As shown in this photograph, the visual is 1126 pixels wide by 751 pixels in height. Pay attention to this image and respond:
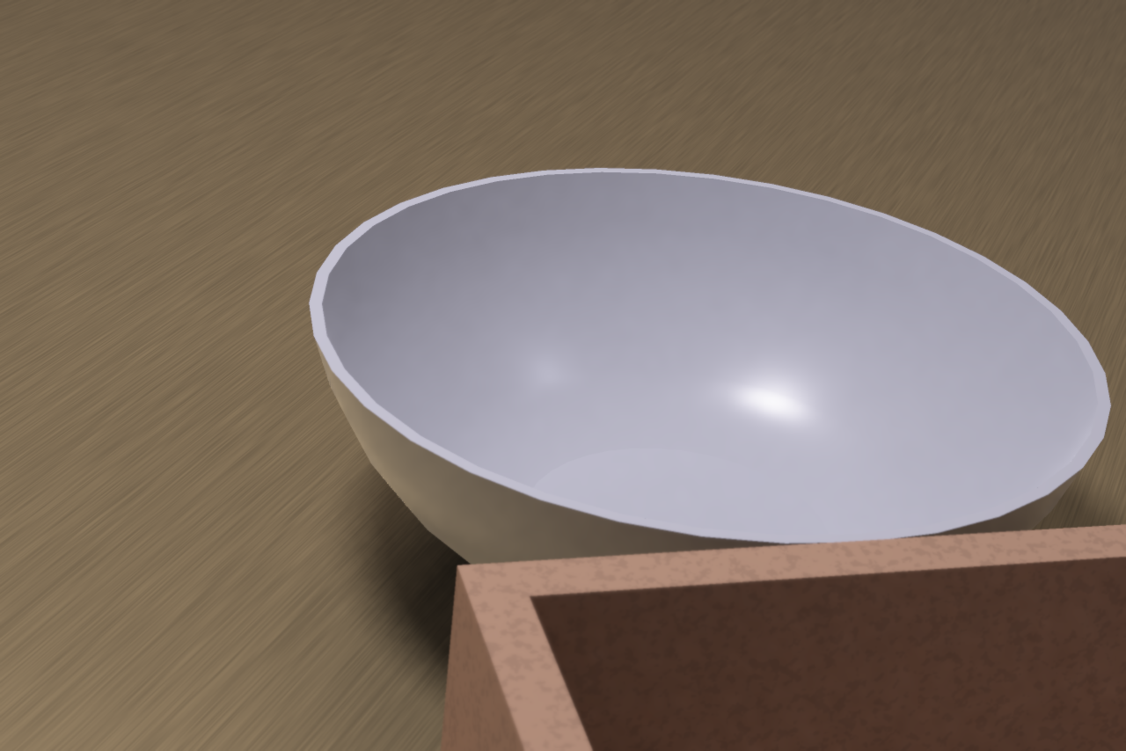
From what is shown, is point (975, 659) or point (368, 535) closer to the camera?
point (975, 659)

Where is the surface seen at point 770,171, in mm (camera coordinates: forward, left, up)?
(732, -79, 78)

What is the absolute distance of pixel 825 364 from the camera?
0.540m

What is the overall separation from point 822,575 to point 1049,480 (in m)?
0.086

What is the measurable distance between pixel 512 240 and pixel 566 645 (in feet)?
0.690

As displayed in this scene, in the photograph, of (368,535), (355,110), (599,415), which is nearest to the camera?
(368,535)

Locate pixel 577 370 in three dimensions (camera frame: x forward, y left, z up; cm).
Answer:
(54.0, -0.4, 0.1)

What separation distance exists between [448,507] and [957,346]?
6.80 inches

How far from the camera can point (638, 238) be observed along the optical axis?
1.807 feet

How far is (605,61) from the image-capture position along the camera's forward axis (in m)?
0.824

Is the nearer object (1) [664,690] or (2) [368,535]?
(1) [664,690]

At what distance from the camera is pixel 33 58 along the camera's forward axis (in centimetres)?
75.8

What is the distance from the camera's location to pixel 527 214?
53.9 centimetres

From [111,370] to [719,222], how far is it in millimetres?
178

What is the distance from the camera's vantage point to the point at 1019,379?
1.629 ft

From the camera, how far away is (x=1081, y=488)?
543 mm

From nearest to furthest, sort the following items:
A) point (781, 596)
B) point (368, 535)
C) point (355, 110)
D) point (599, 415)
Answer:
point (781, 596)
point (368, 535)
point (599, 415)
point (355, 110)

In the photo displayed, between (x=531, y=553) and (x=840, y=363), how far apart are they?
16.3 centimetres

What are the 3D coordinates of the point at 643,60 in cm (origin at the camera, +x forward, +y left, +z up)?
(83.1, -3.5, 13.6)

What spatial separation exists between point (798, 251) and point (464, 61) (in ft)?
0.970

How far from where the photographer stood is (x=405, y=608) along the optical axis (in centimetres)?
46.0

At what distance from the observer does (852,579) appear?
35.5 centimetres
